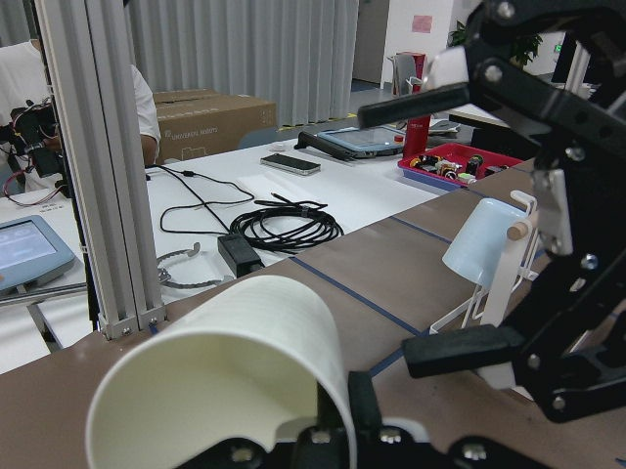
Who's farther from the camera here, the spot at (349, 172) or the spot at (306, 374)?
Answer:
The spot at (349, 172)
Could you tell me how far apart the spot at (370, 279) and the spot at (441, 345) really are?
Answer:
Approximately 459 millimeters
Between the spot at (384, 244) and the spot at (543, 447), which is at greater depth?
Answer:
The spot at (384, 244)
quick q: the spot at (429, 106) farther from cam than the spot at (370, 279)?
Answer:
Nope
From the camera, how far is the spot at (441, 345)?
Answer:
Approximately 189 millimeters
